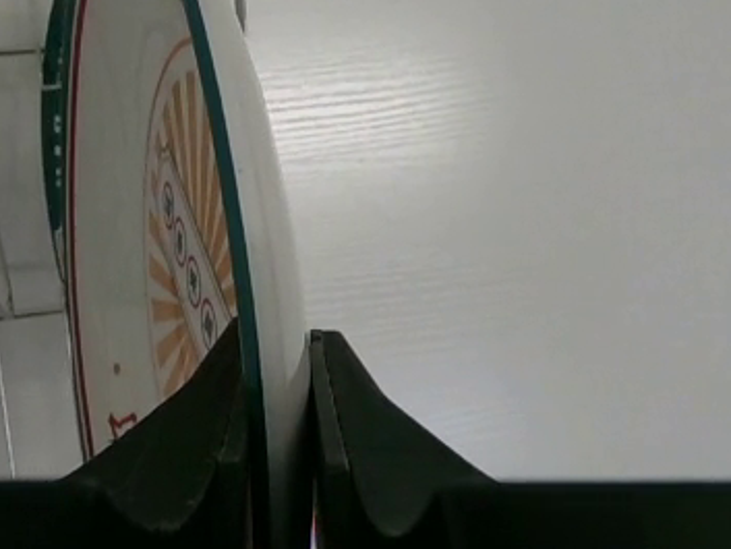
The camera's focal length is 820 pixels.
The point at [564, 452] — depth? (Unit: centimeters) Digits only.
45.7

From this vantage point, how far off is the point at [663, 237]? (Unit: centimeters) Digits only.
45.1

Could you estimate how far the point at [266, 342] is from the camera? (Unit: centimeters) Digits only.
10.8

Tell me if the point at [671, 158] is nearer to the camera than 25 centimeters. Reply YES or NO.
NO

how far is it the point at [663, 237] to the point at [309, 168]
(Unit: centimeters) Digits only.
20.0

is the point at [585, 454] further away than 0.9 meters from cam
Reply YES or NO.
NO

